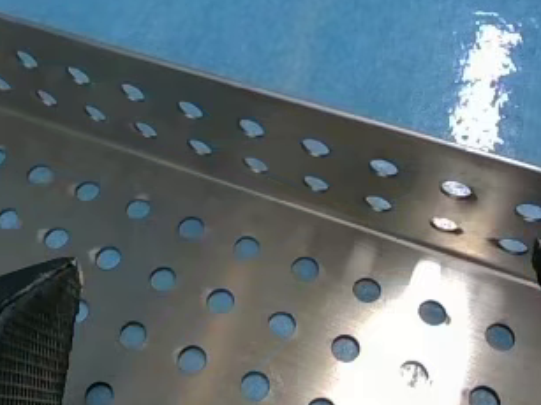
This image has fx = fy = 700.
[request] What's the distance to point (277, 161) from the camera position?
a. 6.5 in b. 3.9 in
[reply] a
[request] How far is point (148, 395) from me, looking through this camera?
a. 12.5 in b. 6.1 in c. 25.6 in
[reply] b
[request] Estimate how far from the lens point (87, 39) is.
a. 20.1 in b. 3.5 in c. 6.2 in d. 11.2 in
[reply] c
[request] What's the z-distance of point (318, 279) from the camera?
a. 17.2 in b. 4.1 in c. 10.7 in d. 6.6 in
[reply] d
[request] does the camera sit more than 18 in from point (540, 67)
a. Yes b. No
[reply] b
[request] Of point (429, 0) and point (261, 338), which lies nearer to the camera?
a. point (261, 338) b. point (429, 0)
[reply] a
